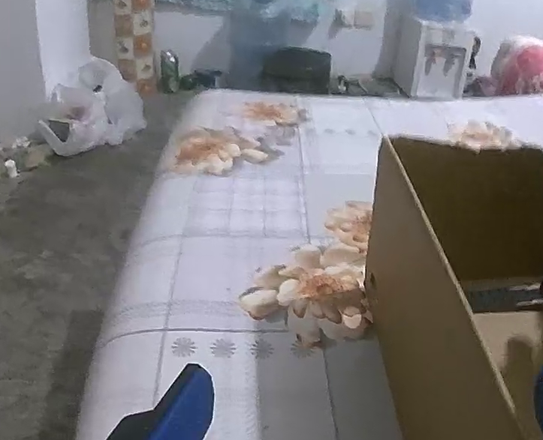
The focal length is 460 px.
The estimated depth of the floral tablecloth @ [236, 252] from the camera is 35 cm.
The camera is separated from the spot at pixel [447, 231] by 28 cm.
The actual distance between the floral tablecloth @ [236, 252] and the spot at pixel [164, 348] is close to 10 cm.
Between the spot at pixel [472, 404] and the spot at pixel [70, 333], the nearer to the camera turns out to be the spot at pixel [472, 404].
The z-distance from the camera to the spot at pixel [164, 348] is 27 cm.
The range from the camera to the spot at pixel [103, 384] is 25 cm.
